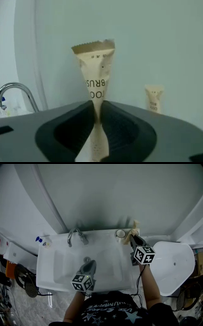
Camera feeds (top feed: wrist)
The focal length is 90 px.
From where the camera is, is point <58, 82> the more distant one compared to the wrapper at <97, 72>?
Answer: yep
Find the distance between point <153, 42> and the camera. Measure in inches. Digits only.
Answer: 12.3
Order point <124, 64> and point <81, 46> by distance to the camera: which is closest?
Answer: point <81, 46>
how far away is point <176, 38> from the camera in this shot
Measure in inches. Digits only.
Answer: 10.9
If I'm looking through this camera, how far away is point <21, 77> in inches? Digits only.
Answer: 19.5
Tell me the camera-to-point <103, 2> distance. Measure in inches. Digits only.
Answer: 12.7
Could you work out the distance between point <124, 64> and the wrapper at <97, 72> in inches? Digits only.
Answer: 11.7
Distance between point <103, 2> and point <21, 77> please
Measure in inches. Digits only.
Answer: 25.6
